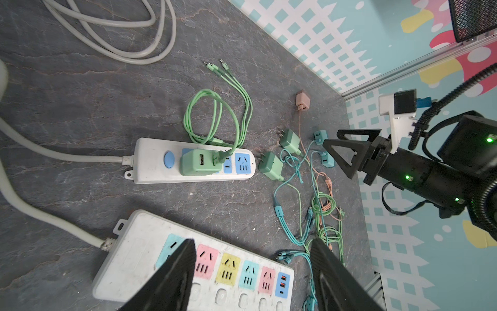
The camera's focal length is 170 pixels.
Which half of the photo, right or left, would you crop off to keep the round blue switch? Right.
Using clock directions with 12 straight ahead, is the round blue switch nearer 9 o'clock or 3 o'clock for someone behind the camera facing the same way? 9 o'clock.
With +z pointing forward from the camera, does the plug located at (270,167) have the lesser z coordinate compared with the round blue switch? No.
